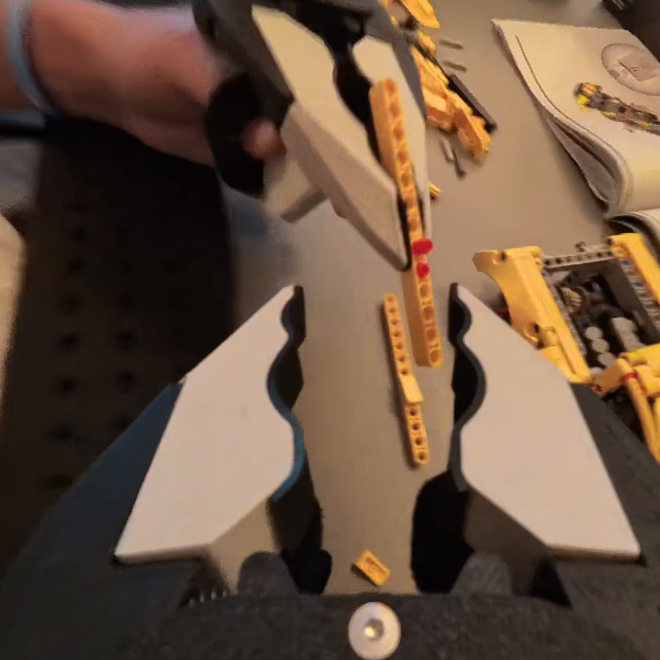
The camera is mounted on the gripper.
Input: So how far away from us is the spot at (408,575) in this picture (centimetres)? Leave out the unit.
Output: 20.4
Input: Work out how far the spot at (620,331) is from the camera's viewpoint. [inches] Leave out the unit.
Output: 8.8
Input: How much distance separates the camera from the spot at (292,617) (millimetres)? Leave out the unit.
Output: 51
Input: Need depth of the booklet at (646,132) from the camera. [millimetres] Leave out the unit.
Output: 342
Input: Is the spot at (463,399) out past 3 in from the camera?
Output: yes
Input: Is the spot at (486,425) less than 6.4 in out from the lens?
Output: yes
